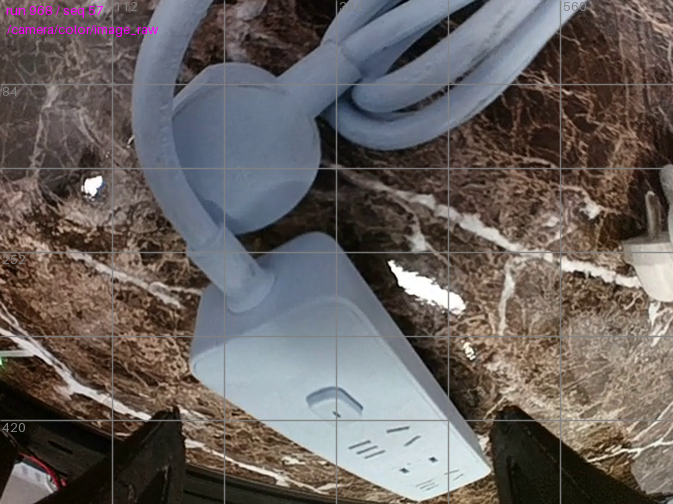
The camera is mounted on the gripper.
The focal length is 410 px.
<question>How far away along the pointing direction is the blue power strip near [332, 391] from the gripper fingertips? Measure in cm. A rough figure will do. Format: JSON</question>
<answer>{"value_cm": 1}</answer>
